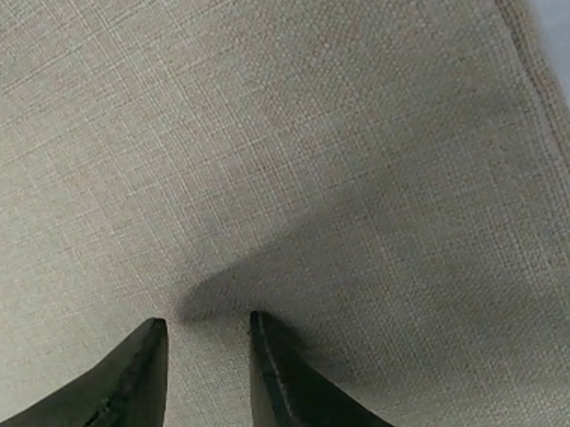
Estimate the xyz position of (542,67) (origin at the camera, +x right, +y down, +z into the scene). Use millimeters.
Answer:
(44, -25, 110)

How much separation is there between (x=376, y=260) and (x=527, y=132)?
0.039 metres

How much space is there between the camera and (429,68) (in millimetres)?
114

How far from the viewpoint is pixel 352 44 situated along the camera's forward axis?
0.380 feet

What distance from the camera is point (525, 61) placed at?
110mm

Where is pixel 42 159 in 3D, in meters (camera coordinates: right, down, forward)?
(-0.060, -0.013, 0.144)

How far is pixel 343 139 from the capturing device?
0.123 metres

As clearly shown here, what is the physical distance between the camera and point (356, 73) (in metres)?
0.118

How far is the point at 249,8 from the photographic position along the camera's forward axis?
118 mm

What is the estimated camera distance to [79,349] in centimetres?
16.4

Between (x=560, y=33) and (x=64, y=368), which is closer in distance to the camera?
(x=560, y=33)

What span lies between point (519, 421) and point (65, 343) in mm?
120

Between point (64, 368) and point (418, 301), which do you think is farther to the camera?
point (64, 368)

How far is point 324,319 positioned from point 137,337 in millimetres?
43

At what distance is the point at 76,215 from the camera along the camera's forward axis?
0.147m

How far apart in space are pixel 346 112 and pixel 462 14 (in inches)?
1.05

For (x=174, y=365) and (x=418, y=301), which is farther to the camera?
(x=174, y=365)

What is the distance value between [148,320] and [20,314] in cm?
5.4

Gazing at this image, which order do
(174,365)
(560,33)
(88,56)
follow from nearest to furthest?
(560,33) < (88,56) < (174,365)

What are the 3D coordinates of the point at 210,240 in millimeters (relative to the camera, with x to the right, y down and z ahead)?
(-18, 6, 140)

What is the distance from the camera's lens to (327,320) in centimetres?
13.9

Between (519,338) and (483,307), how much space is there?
0.010 meters

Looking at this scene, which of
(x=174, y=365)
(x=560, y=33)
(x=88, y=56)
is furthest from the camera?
(x=174, y=365)
